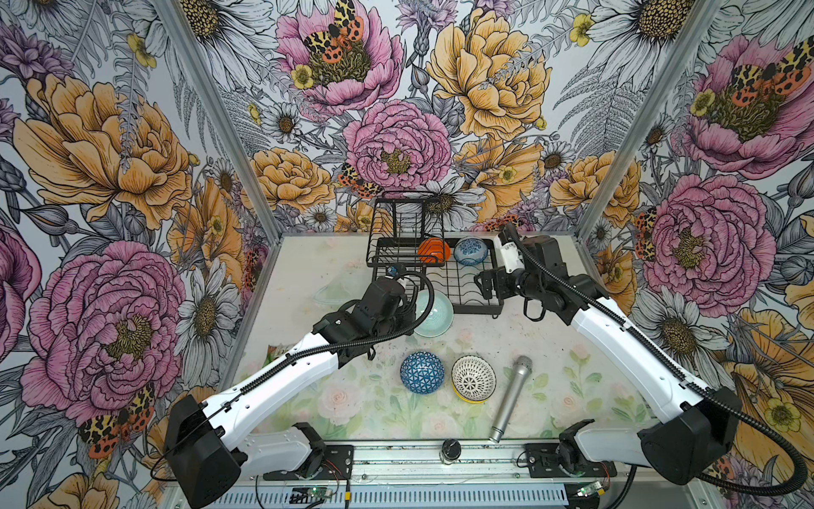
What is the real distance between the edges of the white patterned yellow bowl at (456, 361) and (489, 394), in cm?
11.3
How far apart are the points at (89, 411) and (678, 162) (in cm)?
136.9
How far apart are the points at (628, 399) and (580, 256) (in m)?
0.520
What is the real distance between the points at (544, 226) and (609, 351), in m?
0.846
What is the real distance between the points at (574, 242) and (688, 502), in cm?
80.6
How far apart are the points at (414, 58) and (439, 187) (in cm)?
39.8
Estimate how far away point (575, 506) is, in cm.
69.9
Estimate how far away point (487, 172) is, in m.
1.082
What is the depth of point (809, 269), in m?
0.557
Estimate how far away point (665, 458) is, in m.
0.436
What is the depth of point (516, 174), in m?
1.085
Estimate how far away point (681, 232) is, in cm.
82.0
